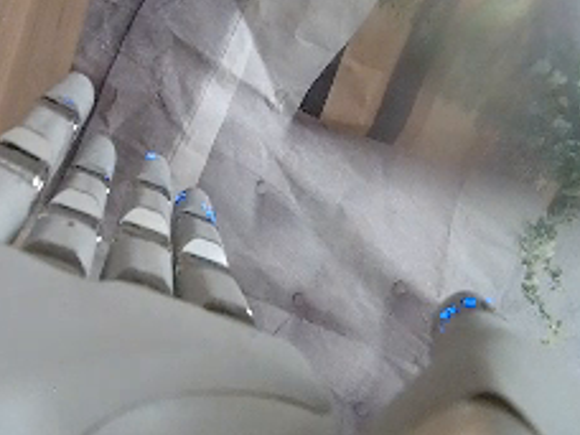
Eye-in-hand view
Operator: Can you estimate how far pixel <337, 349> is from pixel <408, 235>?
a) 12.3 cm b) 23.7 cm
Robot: a
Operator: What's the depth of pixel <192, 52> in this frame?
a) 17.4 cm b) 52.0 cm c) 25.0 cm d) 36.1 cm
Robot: b
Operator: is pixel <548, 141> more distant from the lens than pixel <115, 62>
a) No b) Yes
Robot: b
